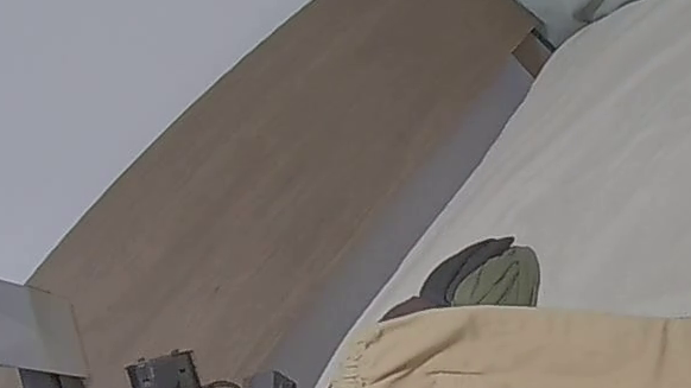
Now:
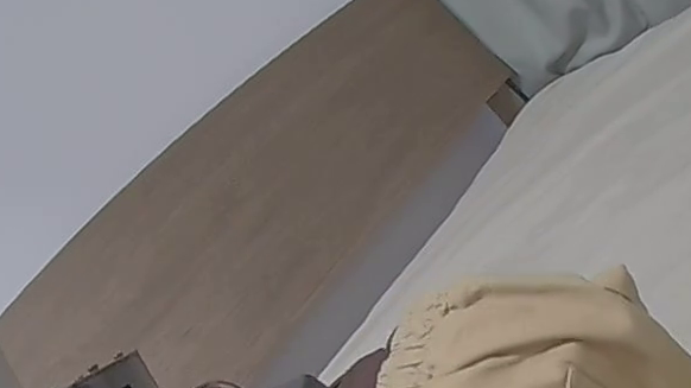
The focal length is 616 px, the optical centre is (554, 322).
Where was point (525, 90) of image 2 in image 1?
[552, 39]
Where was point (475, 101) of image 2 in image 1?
[501, 52]
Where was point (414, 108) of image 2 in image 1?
[440, 60]
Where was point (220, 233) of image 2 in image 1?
[247, 188]
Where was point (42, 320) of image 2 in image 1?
[72, 279]
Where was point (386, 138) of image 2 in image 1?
[412, 90]
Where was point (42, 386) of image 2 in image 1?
[73, 346]
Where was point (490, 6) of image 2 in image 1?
out of view
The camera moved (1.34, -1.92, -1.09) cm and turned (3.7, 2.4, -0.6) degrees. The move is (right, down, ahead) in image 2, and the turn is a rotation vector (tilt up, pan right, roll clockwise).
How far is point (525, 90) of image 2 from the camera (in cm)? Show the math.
In image 1: (552, 39)
Lens distortion: too large to triangulate
Depth by eye ≈ 151.3 cm
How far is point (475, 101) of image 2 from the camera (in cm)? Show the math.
In image 1: (501, 52)
Lens distortion: too large to triangulate
Depth by eye ≈ 143.2 cm
